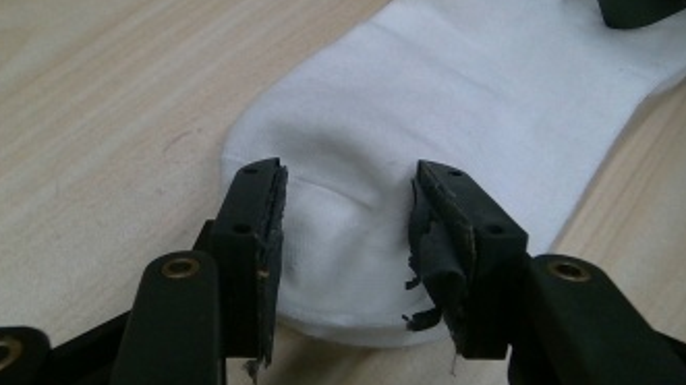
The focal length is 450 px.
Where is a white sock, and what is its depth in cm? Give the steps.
Location: (483, 81)
Edges: (373, 19), (557, 233)
Apparent size = √((557 - 373)² + (233 - 19)²) = 282 px
Real size ≈ 8.1 cm
Depth = focal length × real size / apparent size = 450 × 8.1 / 282 = 12.9 cm
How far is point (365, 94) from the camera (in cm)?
11.8
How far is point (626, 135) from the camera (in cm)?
14.2
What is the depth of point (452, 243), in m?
0.078
